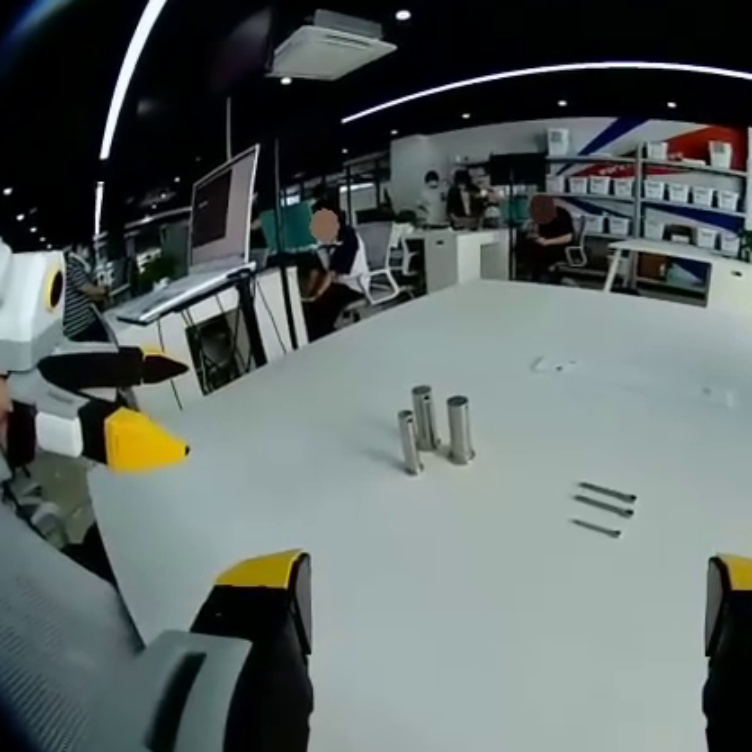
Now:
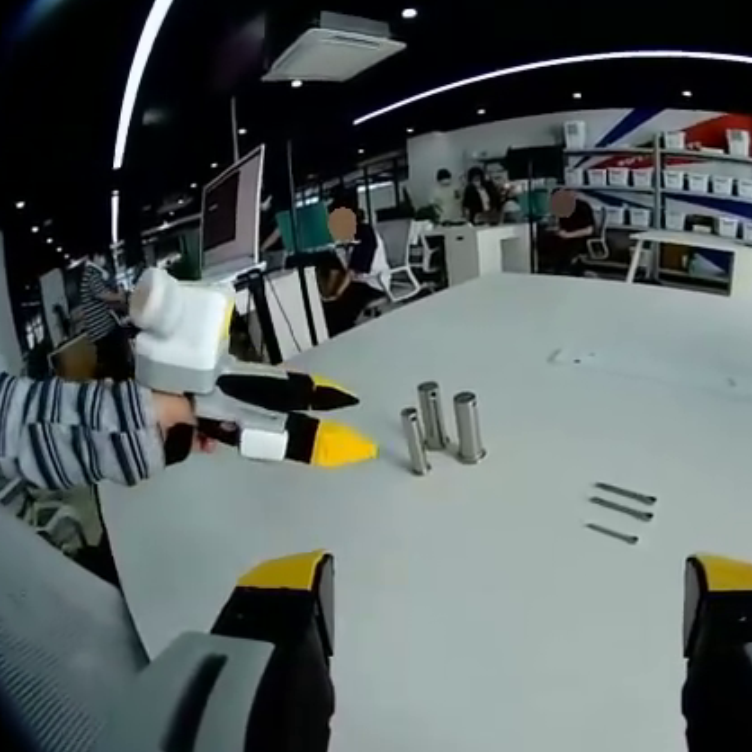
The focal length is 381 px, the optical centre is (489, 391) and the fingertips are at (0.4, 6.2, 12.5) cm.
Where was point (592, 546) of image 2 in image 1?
[576, 542]
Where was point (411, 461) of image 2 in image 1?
[405, 461]
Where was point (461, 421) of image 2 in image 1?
[453, 424]
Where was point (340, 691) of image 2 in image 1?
[320, 690]
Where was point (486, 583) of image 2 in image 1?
[480, 575]
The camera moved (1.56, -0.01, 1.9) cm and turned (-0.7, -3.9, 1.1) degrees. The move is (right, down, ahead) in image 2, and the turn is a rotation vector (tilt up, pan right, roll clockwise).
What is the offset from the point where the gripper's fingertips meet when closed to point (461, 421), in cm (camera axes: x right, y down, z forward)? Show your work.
In image 1: (453, 424)
Lens distortion: small
Corrected for the turn = (453, 424) rotated by (0.7, 3.9, -1.1) degrees = (480, 420)
Parallax in x = 480 − 461 = 19 px
Pixels from centre = 480 − 489 = -9 px
Depth = (focal length × move right − pixels from centre × move ahead) / parallax = (381 × 1.56 − (-9) × 1.9) / 19 = (594.36 − (-17.1)) / 19 = 611.46 / 19 = 32.2 cm
Right of the camera = (x − centre x) × depth / focal length = (461 − 489) × 32.2 / 381 = -2.4 cm
Down from the camera = (y − centre y) × depth / focal length = (421 − 391) × 32.2 / 381 = 2.5 cm
Offset = (right, down, depth) − fingertips = (-2.4, 2.5, 32.2) − (0.4, 6.2, 12.5) = (-2.8, -3.7, 19.7) cm
Between the fingers? no
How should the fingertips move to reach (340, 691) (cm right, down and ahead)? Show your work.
In image 1: (320, 690)
Lens distortion: too large to triangulate
Depth ≈ 15.1 cm
Right of the camera ≈ -8.4 cm
Down from the camera ≈ 16.8 cm
Offset = (right, down, depth) − fingertips = (-8.4, 16.8, 15.1) − (0.4, 6.2, 12.5) = (-8.8, 10.6, 2.6) cm
Between the fingers? no
